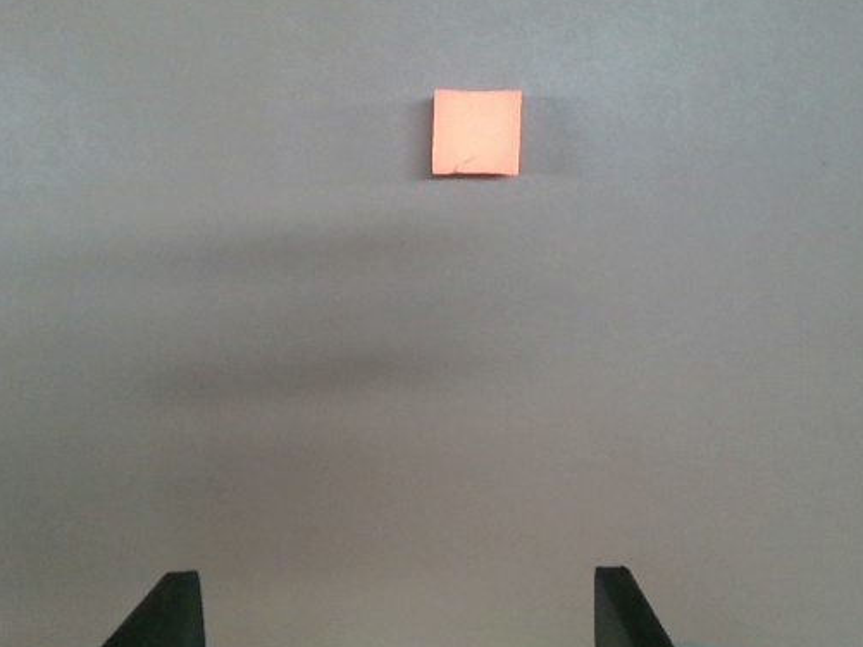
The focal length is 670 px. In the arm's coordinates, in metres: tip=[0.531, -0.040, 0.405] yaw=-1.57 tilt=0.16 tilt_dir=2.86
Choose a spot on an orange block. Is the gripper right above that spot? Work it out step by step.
Orange block: pixel (476, 128)
Spot straight below the gripper: (447, 275)
Error right in the image: about 0.024 m
Error up in the image: about 0.118 m
Image right, in the arm's axes = (cos(yaw), sin(yaw)) = (cos(-1.57), sin(-1.57)) = (0.001, -1.000)
Image up, in the arm's axes = (-sin(yaw), cos(yaw)) = (1.000, 0.001)
Move = error right * image right + error up * image up = 0.024 * (0.001, -1.000) + 0.118 * (1.000, 0.001) = (0.118, -0.024) m
Goal = tip + move = (0.531, -0.040) + (0.118, -0.024) = (0.649, -0.064) m
Distance to move = sqrt(0.118^2 + (-0.024)^2) = 0.120 m
Lined up (within 0.02 m)? 0.120 >= 0.02, so no
